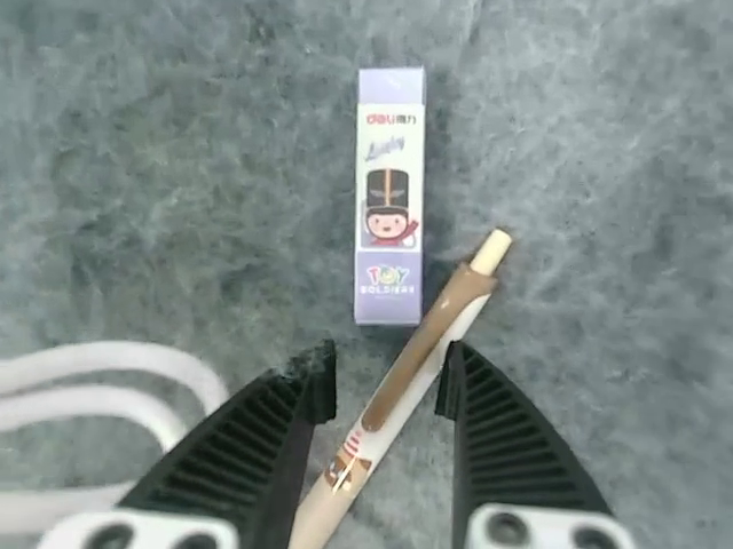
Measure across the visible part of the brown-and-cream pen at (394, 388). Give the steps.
True size ≈ 1.1 cm
Endpoints: (382, 380), (417, 403)
Size in the image = sqrt((417 - 382)^2 + (403 - 380)^2) = 42 px
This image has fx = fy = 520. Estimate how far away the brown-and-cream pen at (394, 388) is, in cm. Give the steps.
Distance from the camera = focal length * true size / size in the image = 520 * 1.1 / 42 = 13.6 cm
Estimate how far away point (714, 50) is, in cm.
13.3
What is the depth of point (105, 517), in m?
0.074
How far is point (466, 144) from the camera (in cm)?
14.0
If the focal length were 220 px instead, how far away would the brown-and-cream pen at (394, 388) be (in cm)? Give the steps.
Distance from the camera = focal length * true size / size in the image = 220 * 1.1 / 42 = 5.8 cm
